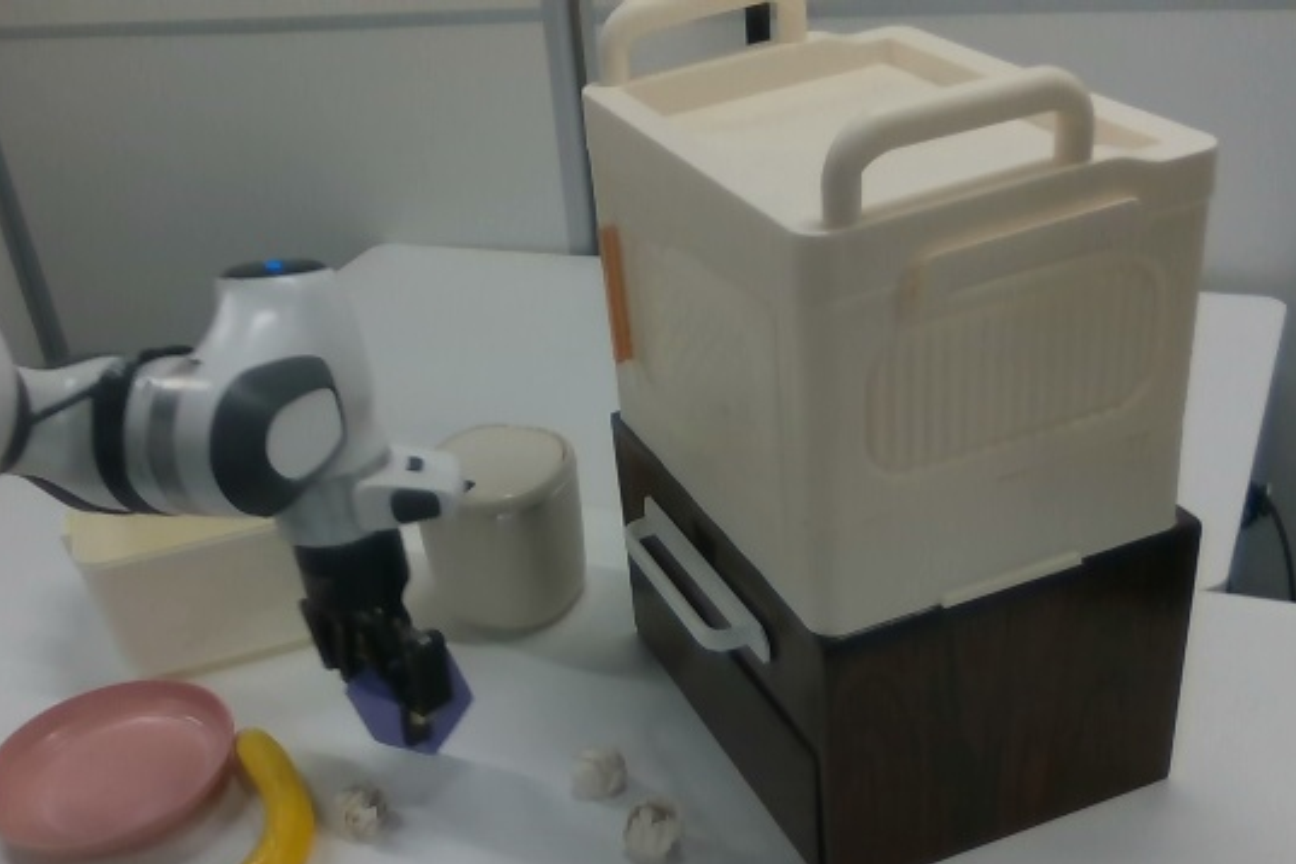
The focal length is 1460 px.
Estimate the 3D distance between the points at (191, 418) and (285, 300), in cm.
10.2
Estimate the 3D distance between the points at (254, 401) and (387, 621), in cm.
21.3
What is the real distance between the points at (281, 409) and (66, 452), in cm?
13.7
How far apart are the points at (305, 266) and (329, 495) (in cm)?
14.5
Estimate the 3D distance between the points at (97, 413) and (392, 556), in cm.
21.9
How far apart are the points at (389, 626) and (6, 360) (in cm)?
37.6
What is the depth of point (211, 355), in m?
0.861
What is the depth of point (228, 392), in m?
0.834
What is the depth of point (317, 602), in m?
0.993
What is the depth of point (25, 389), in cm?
83.8
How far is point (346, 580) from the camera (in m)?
0.977
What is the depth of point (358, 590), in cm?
98.0
